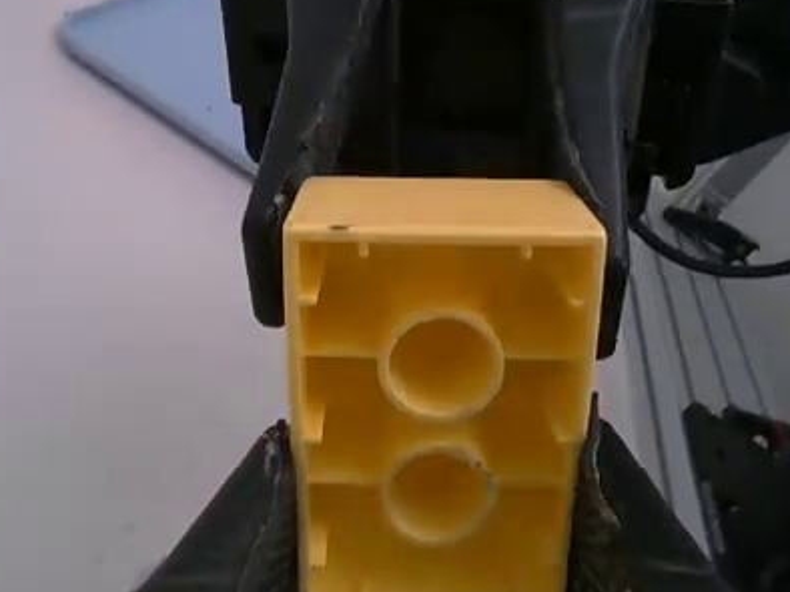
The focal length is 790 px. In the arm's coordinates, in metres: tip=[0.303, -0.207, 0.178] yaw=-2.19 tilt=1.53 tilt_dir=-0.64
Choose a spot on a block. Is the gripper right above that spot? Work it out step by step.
Block: pixel (442, 298)
Going straight down, the gripper lands at: (412, 470)
Gap right in the picture: about -0.010 m (measured in the arm's xy plane; from this camera angle, the point appears right of the landing spot)
Gap up in the picture: about -0.002 m
Picture right, in the arm's axes = (cos(yaw), sin(yaw)) = (cos(-2.19), sin(-2.19)) = (-0.580, -0.814)
Picture up, in the arm's axes = (-sin(yaw), cos(yaw)) = (0.814, -0.580)
Move = gap right * picture right + gap up * picture up = -0.010 * (-0.580, -0.814) + (-0.002) * (0.814, -0.580) = (0.004, 0.009) m
Goal = tip + move = (0.303, -0.207) + (0.004, 0.009) = (0.307, -0.198) m
Length of the move = sqrt(0.004^2 + 0.009^2) = 0.010 m
Lined up (within 0.02 m)? 0.010 < 0.02, so yes
